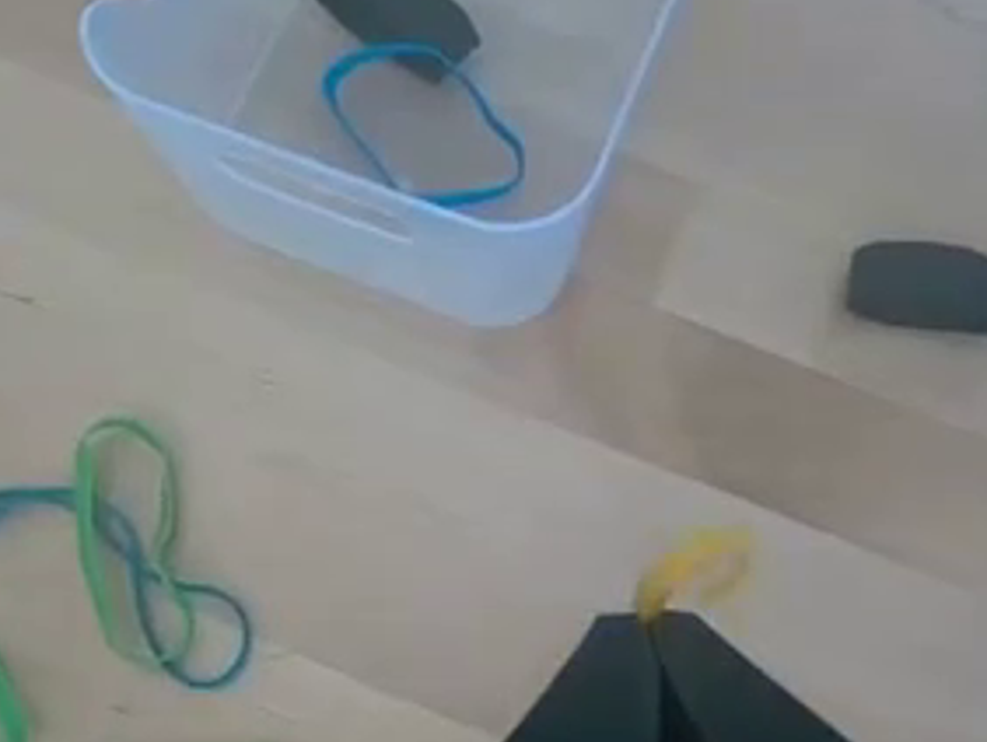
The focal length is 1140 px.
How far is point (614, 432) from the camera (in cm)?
34.7
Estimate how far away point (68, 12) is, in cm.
38.1
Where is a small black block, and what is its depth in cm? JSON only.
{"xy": [925, 285], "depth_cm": 34.8}
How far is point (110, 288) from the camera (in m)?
0.356
